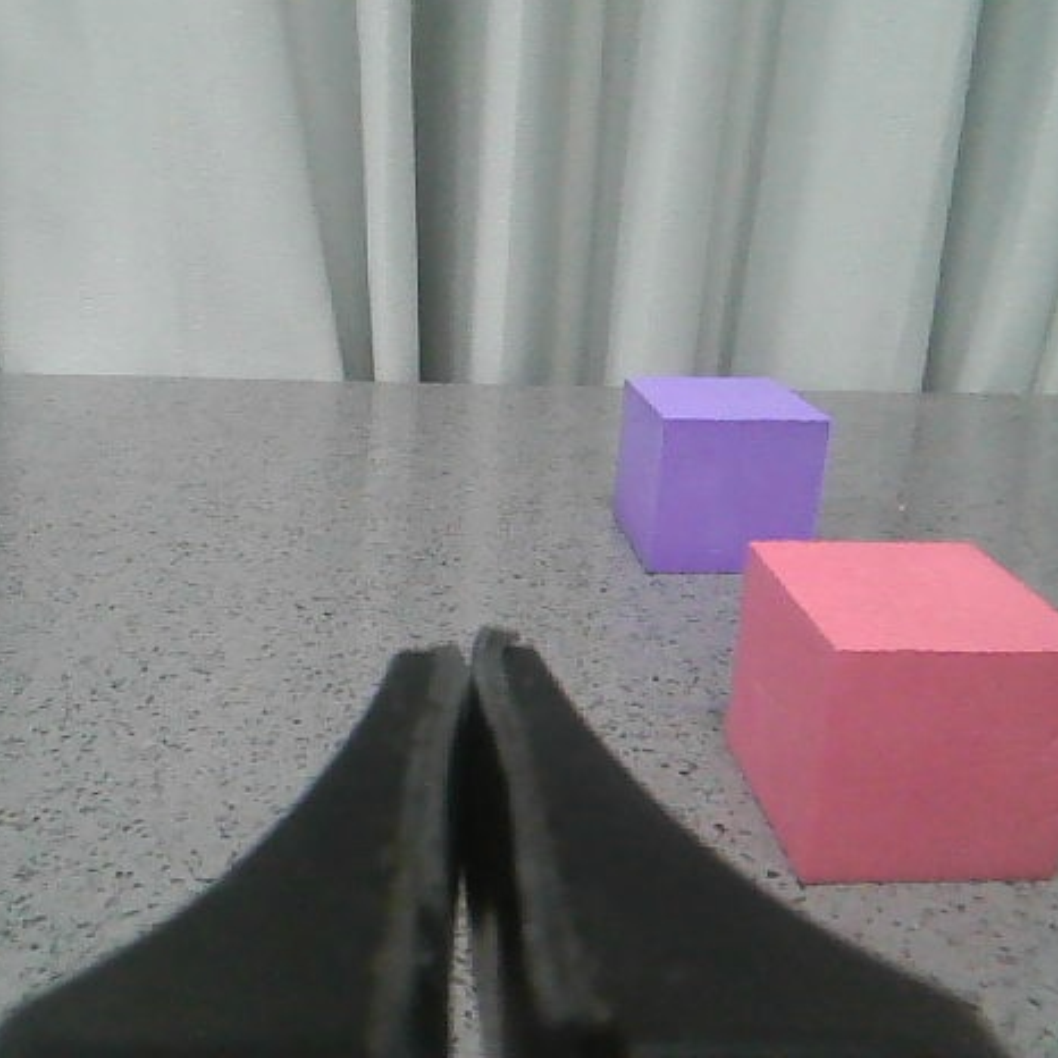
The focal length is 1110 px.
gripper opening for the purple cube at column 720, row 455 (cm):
8
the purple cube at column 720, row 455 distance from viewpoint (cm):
40
